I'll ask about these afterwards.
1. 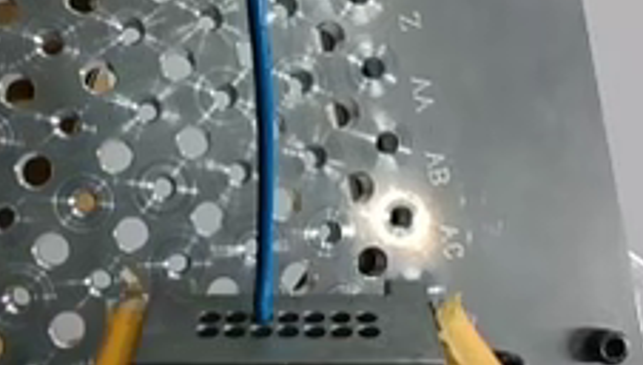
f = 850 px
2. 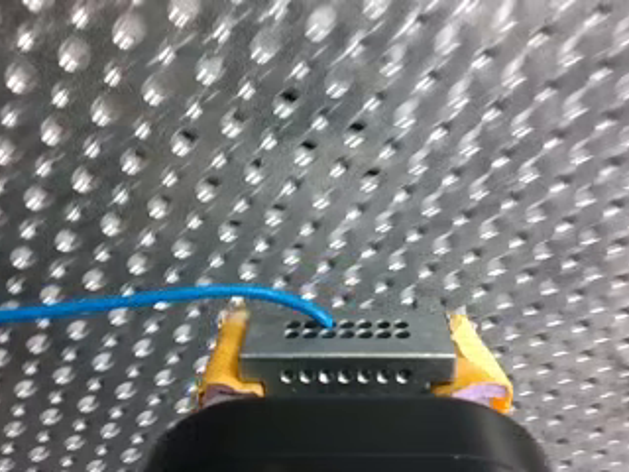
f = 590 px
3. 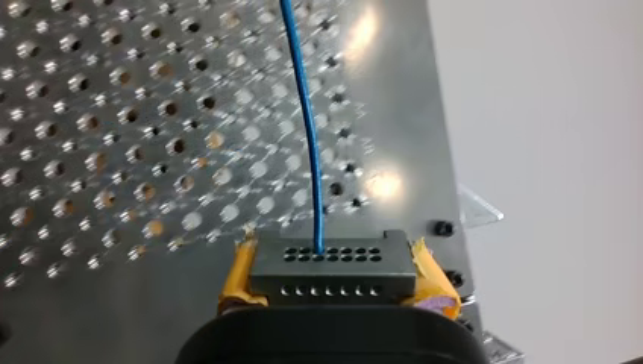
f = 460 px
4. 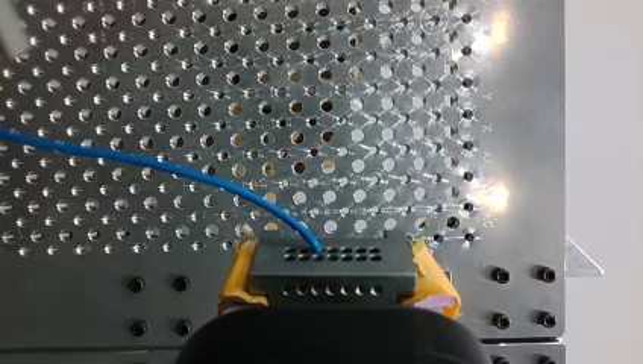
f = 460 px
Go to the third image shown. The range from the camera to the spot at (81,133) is 23 cm.
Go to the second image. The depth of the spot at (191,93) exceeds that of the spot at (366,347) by 10 cm.
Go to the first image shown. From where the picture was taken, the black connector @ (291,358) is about 11 cm away.
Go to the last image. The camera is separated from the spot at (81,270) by 31 cm.
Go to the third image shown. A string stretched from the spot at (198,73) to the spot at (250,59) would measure 3 cm.
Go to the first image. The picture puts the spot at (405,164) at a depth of 23 cm.
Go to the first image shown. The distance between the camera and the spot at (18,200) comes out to 21 cm.
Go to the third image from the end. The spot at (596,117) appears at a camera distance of 22 cm.
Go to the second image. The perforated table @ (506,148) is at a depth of 23 cm.
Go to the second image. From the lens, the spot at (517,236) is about 25 cm away.
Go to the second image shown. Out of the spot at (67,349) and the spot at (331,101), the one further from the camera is the spot at (67,349).
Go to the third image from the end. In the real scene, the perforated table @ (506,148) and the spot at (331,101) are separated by 7 cm, point to point.
